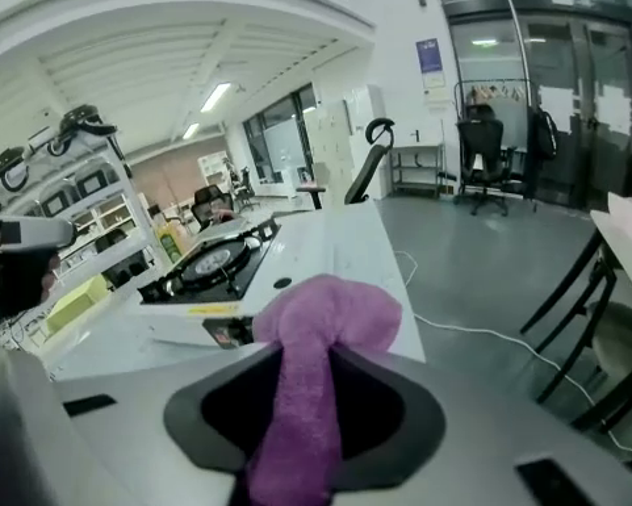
Has the stove near [205, 262] got more than 0.25 m of space between it and the camera? -> yes
Which of the point at [179, 359] and the cloth near [316, 355] is at the greater distance from the camera? -> the point at [179, 359]
dist the stove near [205, 262] to the cloth near [316, 355]? -> 0.32 m
Find the distance between the point at [235, 309] and the camera. -> 0.21 m
Give the depth of the point at [488, 229] relative to the camera. -> 1.63 m
For the log: distance between the point at [488, 229] and the point at [235, 309]? -> 2.31 m
How far into the scene is the point at [246, 155], counting from the camera? -> 5.11 m
Report the depth value at the point at [444, 139]. -> 2.19 m
